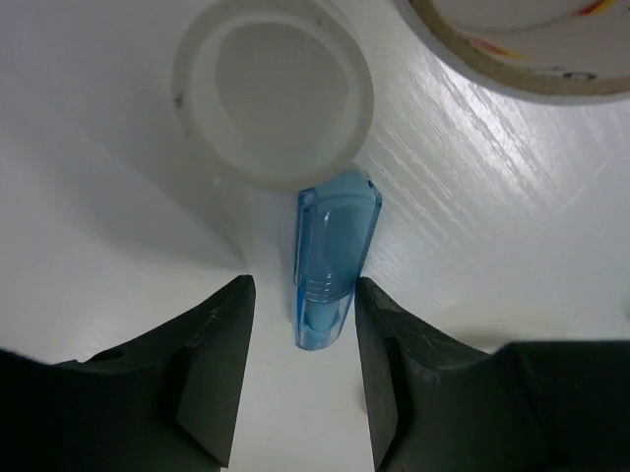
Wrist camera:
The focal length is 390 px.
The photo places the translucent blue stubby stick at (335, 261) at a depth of 13.1 cm.
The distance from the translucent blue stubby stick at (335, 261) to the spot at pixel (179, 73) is 7.3 cm.
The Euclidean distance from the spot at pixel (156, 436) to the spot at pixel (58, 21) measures 10.9 cm.
